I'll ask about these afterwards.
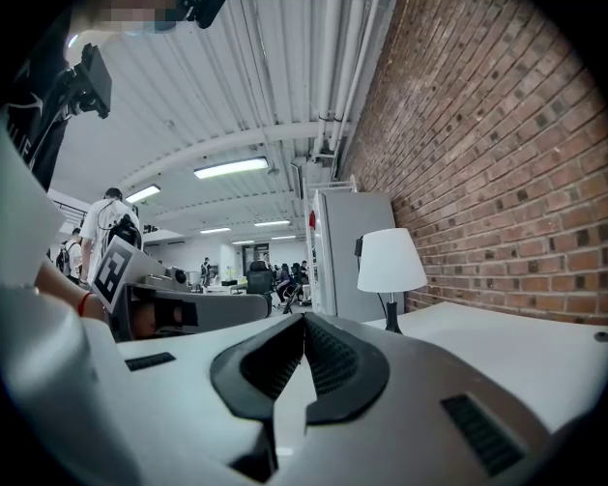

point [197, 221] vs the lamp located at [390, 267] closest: The lamp located at [390, 267]
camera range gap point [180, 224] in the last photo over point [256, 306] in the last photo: 3.87 metres
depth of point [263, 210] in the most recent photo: 4.03 metres
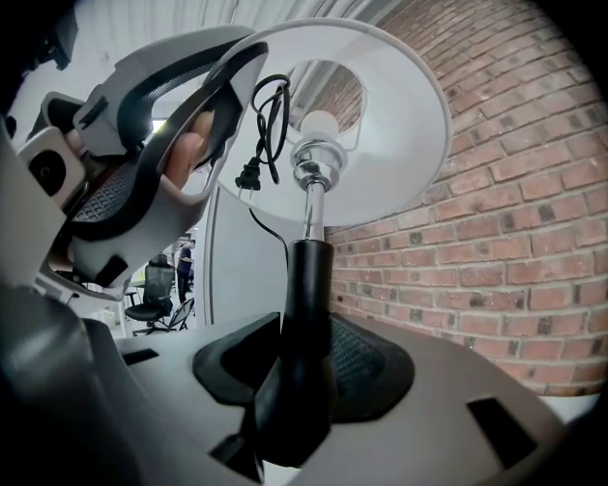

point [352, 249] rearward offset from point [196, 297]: 0.20 metres
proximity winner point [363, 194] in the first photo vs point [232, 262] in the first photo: Point [363, 194] in the first photo
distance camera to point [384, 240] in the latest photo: 0.49 metres
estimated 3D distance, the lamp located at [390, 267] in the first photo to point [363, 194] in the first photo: 0.77 metres
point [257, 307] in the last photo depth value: 0.53 metres
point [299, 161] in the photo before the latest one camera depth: 2.28 metres
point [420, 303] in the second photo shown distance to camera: 0.35 metres
